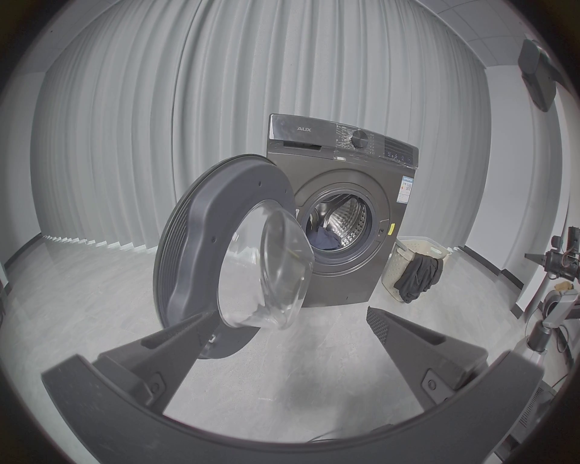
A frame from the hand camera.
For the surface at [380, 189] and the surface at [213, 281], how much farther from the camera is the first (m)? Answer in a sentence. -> Compared with the surface at [213, 281], the surface at [380, 189] is farther from the lens by 0.342 meters.
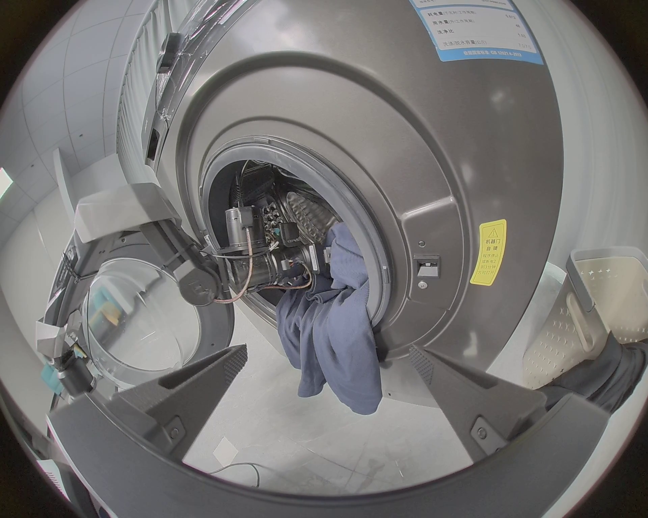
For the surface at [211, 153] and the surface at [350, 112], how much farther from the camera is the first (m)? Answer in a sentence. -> Compared with the surface at [350, 112], the surface at [211, 153] is farther from the lens by 0.087 meters.
